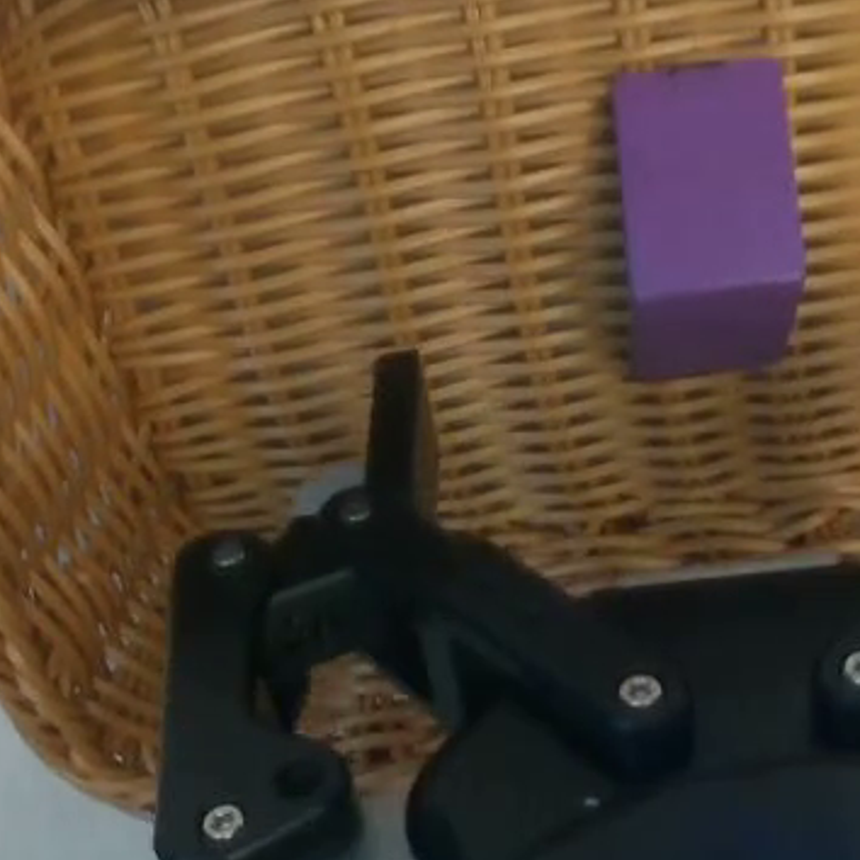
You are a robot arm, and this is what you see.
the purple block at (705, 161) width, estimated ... 3cm
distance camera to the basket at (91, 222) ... 28cm
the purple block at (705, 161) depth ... 26cm
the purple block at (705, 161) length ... 6cm
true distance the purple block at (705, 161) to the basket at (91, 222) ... 12cm
